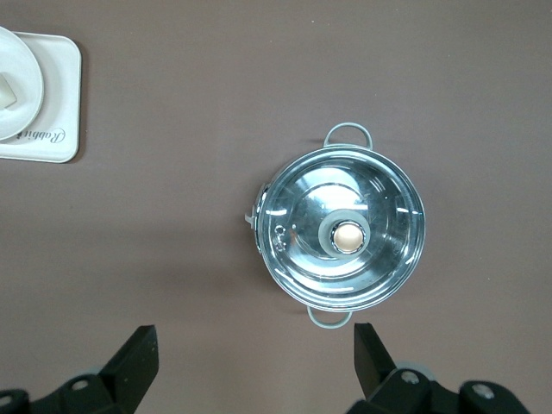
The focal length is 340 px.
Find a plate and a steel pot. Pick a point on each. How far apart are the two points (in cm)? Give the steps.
Plate: pixel (20, 68), depth ≈ 59.1 cm
Steel pot: pixel (338, 220), depth ≈ 43.8 cm
Difference across the image ≈ 60.2 cm
Depth difference = 59.1 − 43.8 = 15.3 cm
Distance = √(difference across the image² + depth difference²) = √(60.2² + 15.3²) = 62.1 cm
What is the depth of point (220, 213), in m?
0.614
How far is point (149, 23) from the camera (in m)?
0.587
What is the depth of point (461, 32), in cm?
58.3
